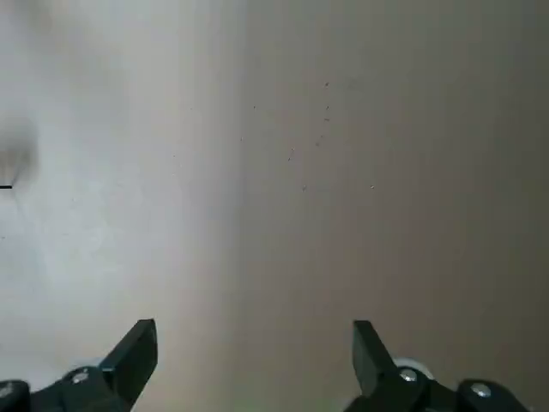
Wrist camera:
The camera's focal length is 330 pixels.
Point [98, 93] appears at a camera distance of 21.3 inches.
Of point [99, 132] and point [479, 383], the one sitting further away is point [99, 132].
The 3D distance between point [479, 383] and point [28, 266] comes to 28.1 inches.
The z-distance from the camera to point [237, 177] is 21.8 inches.
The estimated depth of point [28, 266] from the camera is 23.5 inches.
